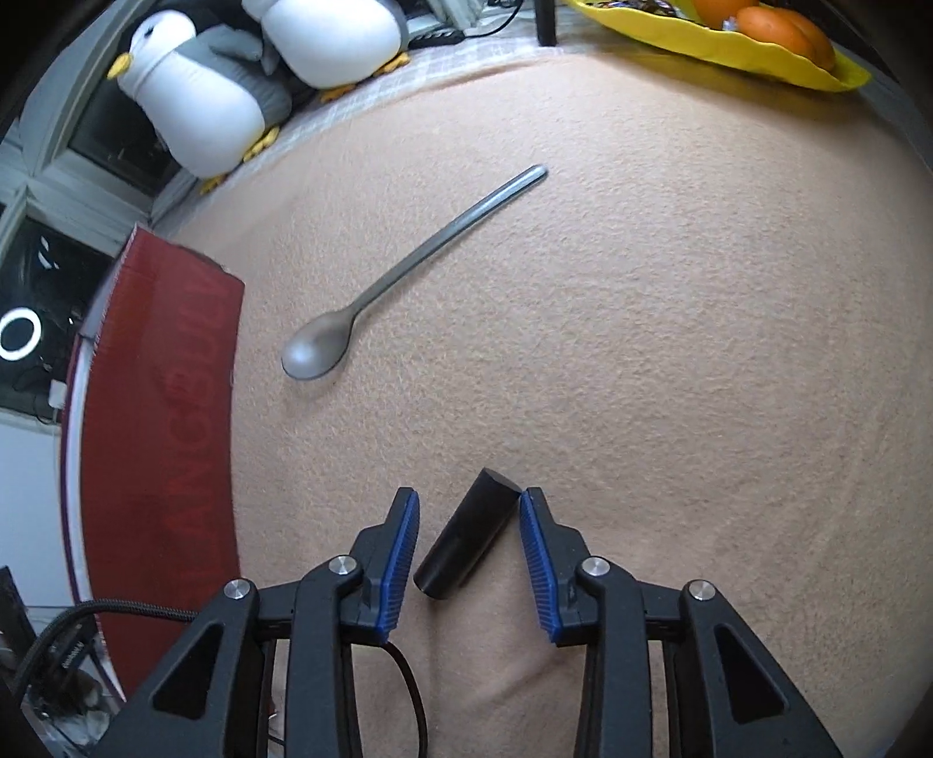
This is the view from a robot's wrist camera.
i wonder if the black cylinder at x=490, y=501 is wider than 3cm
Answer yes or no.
no
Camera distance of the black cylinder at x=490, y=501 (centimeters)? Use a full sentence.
The distance from the camera to the black cylinder at x=490, y=501 is 12cm.
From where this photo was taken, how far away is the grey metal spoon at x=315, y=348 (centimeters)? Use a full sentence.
The camera is separated from the grey metal spoon at x=315, y=348 by 16cm.
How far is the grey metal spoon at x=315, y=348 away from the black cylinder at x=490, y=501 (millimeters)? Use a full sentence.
As the crow flies, the grey metal spoon at x=315, y=348 to the black cylinder at x=490, y=501 is 110mm.
